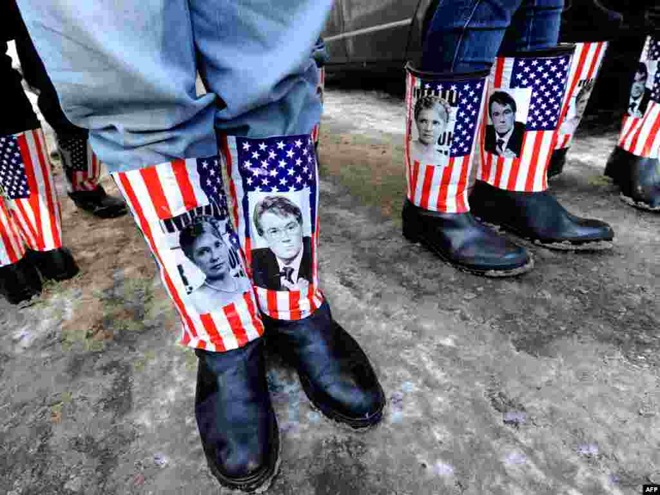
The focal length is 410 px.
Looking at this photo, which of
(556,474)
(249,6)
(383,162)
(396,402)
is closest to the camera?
(249,6)

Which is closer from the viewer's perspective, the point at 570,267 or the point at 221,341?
the point at 221,341

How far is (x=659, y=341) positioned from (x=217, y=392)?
2.88 feet

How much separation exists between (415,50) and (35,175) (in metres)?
2.02

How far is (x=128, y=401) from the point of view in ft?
2.49

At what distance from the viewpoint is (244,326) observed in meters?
0.68

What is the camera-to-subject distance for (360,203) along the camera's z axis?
147 centimetres

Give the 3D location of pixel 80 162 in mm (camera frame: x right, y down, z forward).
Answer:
(-841, -285, 1375)

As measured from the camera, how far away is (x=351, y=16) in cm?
276

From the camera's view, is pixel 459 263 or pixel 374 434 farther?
pixel 459 263

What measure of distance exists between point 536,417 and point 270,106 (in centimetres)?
66

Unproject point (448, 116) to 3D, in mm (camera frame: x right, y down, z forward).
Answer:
(288, -320, 995)

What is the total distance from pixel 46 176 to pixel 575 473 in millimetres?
1302

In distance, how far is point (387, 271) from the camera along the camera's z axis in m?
1.10

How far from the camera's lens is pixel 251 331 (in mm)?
696

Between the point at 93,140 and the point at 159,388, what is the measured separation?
476 millimetres

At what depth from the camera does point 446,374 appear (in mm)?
776

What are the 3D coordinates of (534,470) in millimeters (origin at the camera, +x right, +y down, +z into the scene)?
(307, 335, 613)

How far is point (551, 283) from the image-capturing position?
102 centimetres

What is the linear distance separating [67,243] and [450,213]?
1.20 m

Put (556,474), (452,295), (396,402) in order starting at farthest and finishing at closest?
(452,295)
(396,402)
(556,474)

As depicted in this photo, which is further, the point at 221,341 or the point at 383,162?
the point at 383,162

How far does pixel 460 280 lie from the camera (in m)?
1.05
